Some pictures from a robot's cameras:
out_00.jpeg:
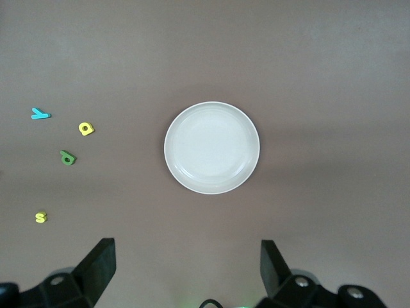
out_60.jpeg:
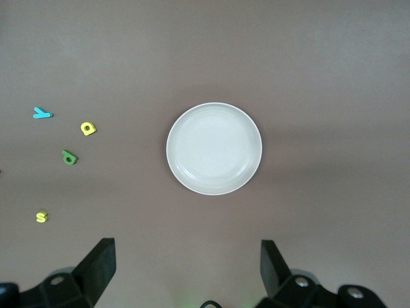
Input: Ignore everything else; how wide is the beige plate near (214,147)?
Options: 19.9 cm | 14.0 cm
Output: 19.9 cm
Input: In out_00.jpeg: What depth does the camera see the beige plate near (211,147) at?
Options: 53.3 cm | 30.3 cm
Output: 53.3 cm
